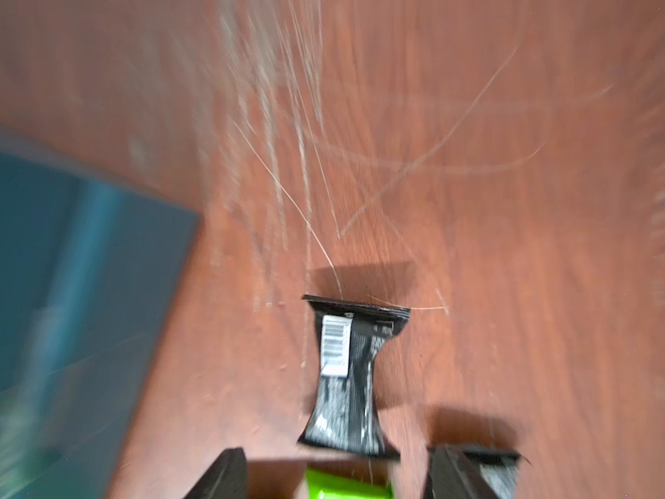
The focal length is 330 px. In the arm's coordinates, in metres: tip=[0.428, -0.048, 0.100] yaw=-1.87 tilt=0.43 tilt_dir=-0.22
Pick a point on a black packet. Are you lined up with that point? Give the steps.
Black packet: pixel (355, 327)
Going straight down, the gripper lands at: (352, 389)
Offset right in the picture ≈ 0.002 m
Offset up in the picture ≈ 0.029 m
Picture right, in the arm's axes = (cos(yaw), sin(yaw)) = (cos(-1.87), sin(-1.87)) = (-0.295, -0.956)
Picture up, in the arm's axes = (-sin(yaw), cos(yaw)) = (0.956, -0.295)
Move = offset right × picture right + offset up × picture up = 0.002 × (-0.295, -0.956) + 0.029 × (0.956, -0.295) = (0.027, -0.010) m
Target = tip + move = (0.428, -0.048) + (0.027, -0.010) = (0.455, -0.058) m
Length of the move = √(0.027² + (-0.010)²) = 0.029 m
Lined up (within 0.02 m)? 0.029 ≥ 0.02, so no
